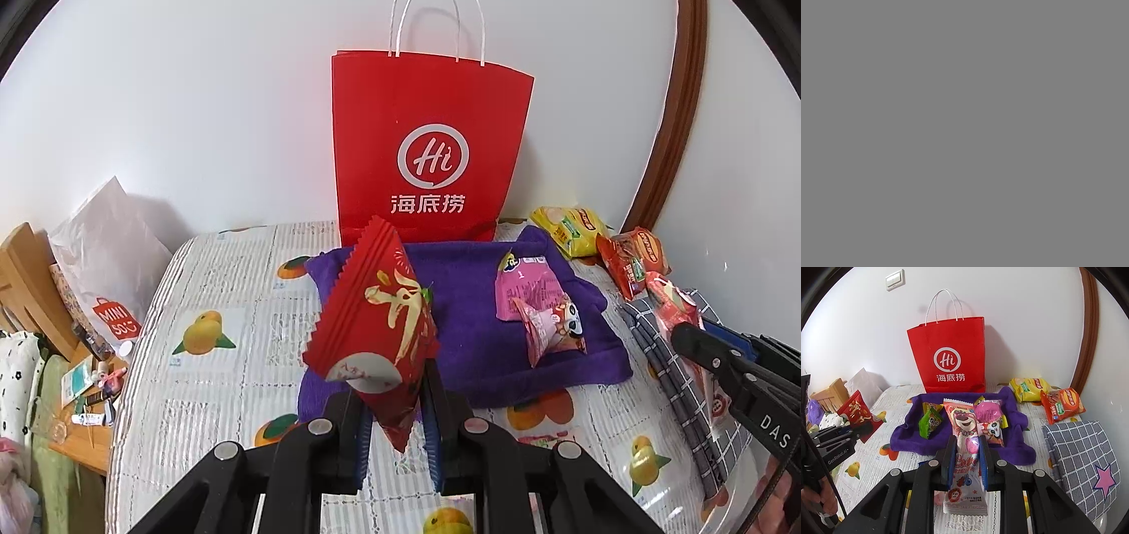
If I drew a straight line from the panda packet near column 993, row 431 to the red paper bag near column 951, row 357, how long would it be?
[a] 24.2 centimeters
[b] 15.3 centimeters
a
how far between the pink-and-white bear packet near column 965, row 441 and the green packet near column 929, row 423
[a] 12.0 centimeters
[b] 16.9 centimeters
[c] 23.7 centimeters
c
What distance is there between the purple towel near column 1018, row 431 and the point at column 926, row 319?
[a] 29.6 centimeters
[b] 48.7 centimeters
b
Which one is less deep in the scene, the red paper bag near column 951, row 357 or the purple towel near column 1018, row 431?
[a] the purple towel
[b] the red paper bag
a
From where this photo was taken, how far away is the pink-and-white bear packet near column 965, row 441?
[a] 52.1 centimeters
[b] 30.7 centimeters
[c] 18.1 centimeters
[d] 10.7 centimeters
d
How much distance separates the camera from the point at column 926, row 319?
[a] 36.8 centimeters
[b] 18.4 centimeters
a
